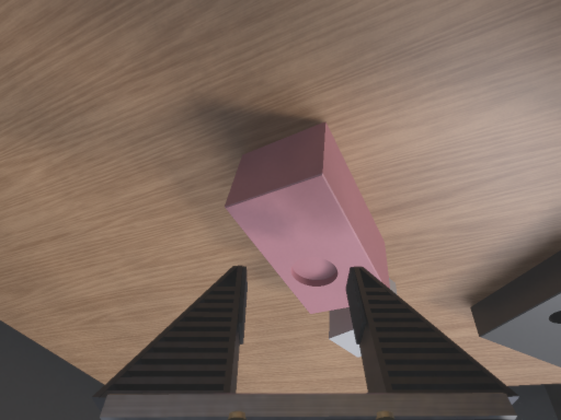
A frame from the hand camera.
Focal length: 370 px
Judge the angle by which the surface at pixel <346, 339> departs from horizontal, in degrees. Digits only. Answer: 1
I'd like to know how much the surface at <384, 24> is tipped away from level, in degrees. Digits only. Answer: 0
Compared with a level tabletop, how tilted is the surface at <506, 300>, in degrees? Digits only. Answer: 90
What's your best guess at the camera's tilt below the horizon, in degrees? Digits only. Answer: 47
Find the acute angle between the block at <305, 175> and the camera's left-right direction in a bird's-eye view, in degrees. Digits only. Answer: 62
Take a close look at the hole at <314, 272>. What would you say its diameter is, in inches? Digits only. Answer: 0.8
